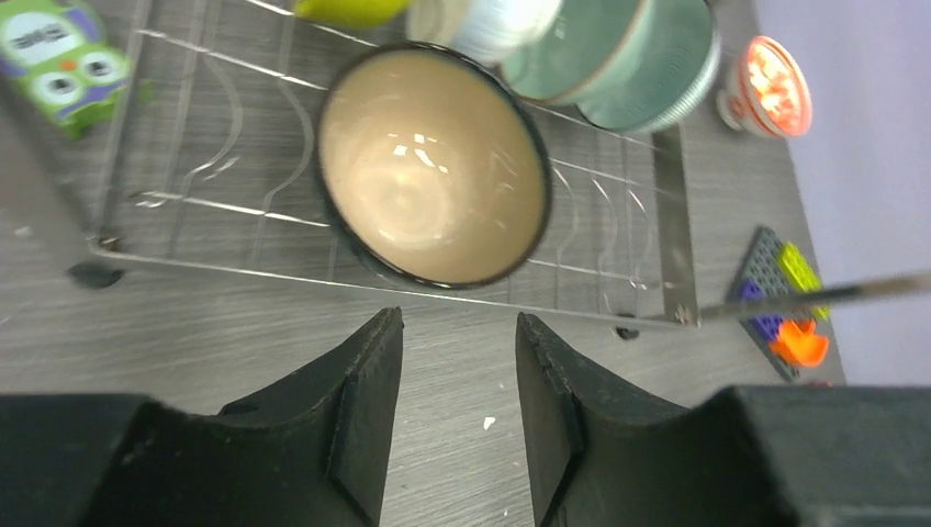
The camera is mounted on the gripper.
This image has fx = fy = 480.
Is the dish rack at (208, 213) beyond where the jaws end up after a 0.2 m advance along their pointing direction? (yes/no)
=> no
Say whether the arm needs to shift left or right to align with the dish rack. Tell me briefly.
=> Left, as far as I can tell.
